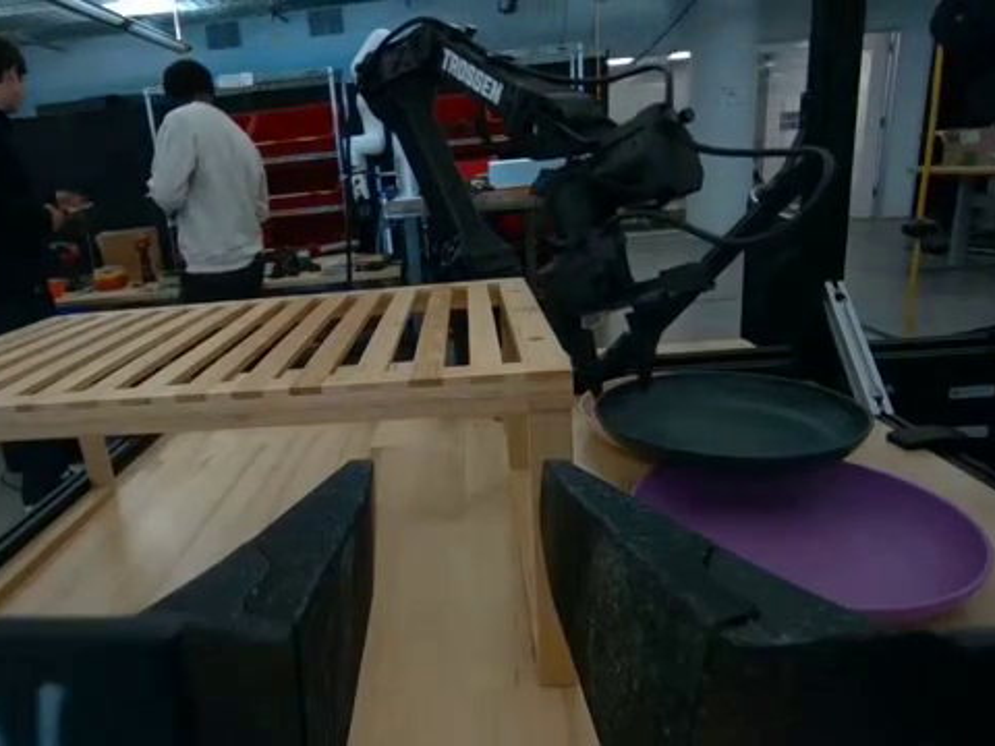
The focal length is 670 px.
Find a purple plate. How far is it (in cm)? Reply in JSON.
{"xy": [840, 527], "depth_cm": 44.0}
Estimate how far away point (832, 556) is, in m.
0.410
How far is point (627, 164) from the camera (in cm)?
53.8
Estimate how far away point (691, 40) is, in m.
4.481
